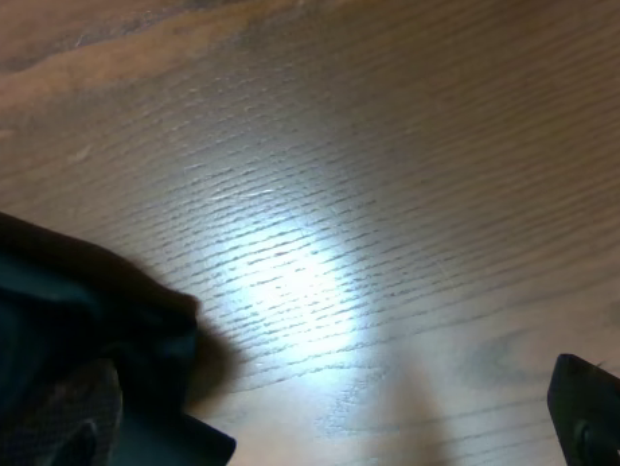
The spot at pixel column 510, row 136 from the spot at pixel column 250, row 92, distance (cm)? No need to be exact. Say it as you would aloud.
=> Eleven centimetres.
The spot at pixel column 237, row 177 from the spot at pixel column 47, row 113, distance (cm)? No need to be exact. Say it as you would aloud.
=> Eight centimetres.
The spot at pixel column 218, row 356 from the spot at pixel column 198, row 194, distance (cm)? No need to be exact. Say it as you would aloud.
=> Nine centimetres.
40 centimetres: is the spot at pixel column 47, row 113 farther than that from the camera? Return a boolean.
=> False
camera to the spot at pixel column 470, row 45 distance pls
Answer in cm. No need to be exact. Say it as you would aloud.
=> Seventeen centimetres.
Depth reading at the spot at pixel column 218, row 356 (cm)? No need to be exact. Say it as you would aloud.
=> Twenty-four centimetres.
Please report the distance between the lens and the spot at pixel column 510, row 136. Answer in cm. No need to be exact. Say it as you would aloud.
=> Eighteen centimetres.
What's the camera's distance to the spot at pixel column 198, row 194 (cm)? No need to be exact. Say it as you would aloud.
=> Twenty centimetres.
